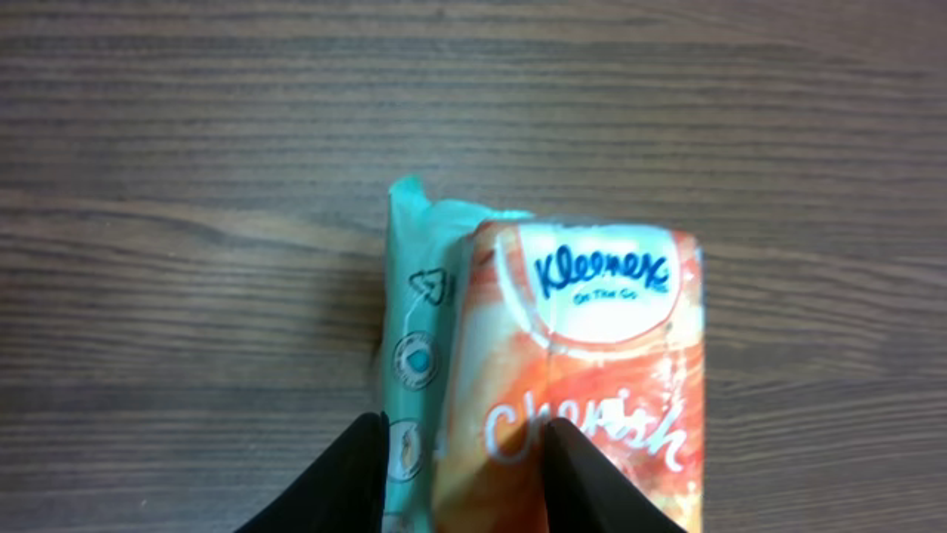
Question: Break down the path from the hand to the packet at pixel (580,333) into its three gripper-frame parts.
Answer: 2.2cm to the right, 2.0cm up, 0.8cm forward

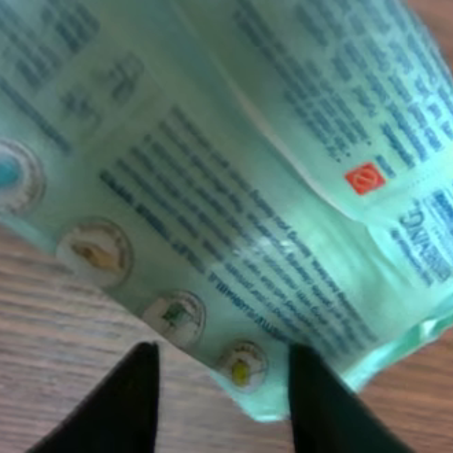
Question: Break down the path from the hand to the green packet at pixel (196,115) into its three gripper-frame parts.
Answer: 0.5cm to the left, 5.3cm up, 0.6cm forward

